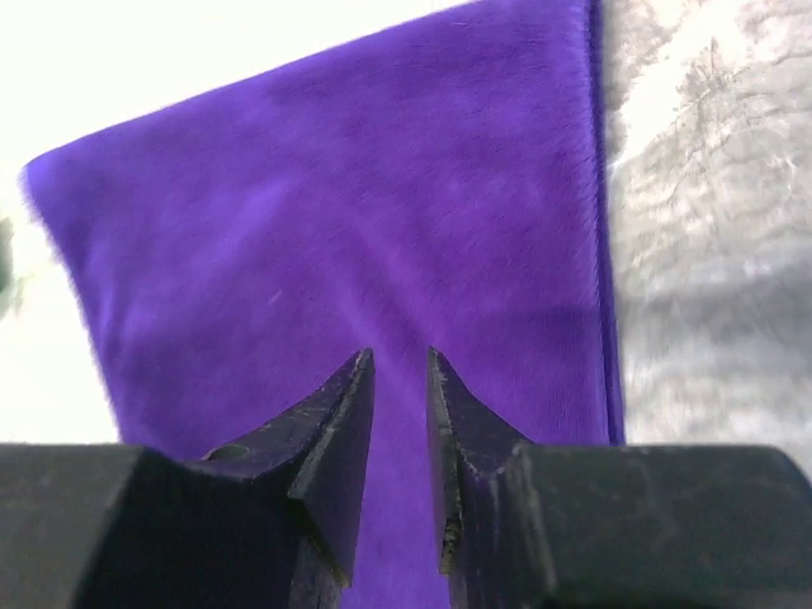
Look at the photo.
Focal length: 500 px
- In which direction and by how much should the end effector translate sideways to align with the purple towel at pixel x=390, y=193, in meters?
- It's 0.005 m to the left.
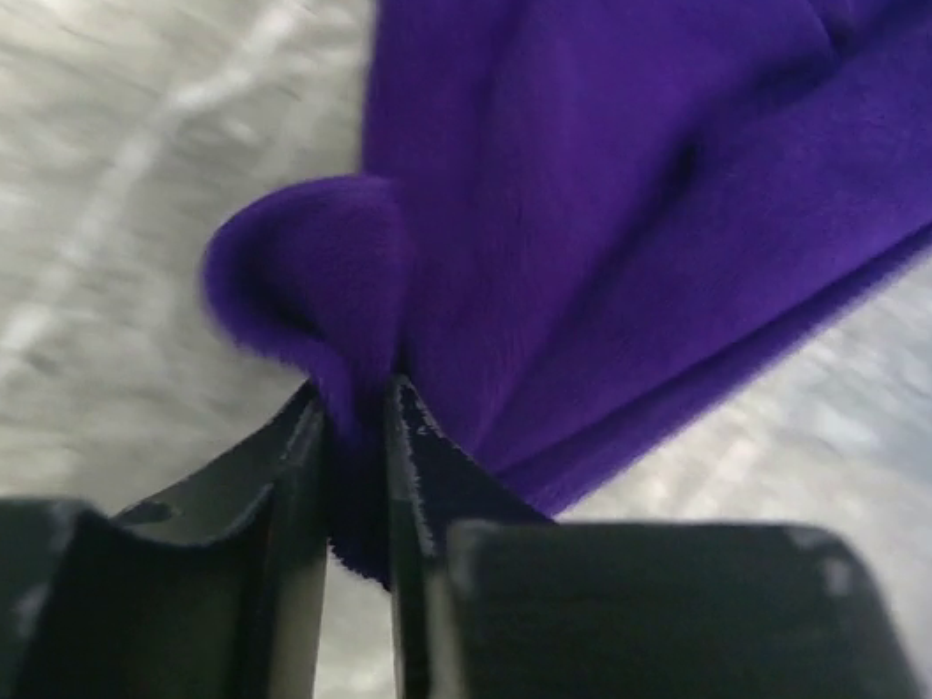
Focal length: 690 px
- In which direction and by how much should the end effector translate sideways to align with the purple towel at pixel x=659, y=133, in meters?
- It's 0.096 m to the right.
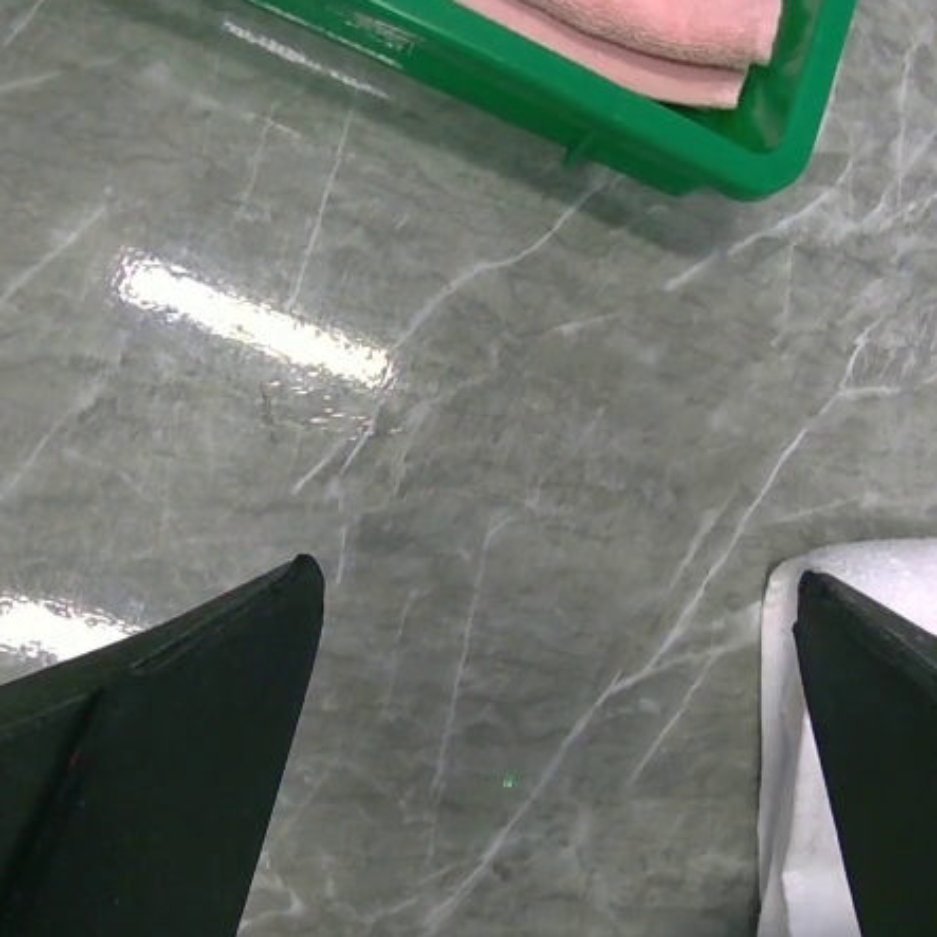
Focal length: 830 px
- In which direction and by how much should the end effector translate sideways to align with the green tray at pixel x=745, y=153, in meters?
- It's 0.050 m to the right.
